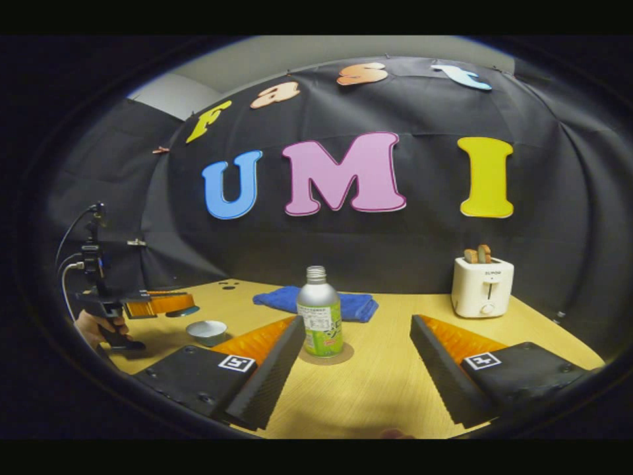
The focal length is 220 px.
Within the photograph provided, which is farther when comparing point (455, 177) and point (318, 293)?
point (455, 177)

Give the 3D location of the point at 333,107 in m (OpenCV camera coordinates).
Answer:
(0.032, -0.491, 0.572)

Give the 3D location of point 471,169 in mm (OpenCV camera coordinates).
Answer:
(427, -229, 448)

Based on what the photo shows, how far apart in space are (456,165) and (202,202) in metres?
0.963

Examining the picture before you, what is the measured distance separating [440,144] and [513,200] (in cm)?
29.7

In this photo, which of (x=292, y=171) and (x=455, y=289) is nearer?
(x=455, y=289)

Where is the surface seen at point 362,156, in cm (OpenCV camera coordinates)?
(12.5, -27.4, 56.5)

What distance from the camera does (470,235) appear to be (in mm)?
486

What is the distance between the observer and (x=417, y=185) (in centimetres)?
52.3

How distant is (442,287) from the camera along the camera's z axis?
1.846 feet

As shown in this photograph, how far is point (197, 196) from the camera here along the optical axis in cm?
82.0

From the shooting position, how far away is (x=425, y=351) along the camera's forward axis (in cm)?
9.8

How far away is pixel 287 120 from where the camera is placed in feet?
2.097

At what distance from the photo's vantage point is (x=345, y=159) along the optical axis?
58.5 centimetres

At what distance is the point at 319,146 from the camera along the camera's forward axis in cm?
60.8

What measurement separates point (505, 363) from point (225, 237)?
35.36 inches

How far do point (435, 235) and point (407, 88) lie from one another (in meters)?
0.565

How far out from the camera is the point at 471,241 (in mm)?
488

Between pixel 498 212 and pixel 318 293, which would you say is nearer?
pixel 318 293

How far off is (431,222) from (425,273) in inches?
7.21

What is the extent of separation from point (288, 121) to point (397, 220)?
0.542 meters
